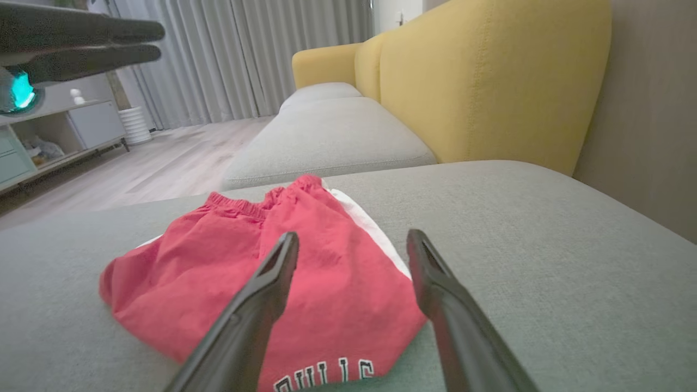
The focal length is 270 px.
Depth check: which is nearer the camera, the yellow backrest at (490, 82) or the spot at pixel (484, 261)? spot at pixel (484, 261)
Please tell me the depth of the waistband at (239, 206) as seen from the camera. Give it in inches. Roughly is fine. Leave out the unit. 12
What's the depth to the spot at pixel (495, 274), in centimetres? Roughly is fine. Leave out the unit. 24
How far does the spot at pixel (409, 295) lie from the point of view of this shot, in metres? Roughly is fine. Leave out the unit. 0.19
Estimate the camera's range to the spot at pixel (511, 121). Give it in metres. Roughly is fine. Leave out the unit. 0.56
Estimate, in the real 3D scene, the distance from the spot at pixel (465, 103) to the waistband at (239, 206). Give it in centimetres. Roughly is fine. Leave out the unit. 52
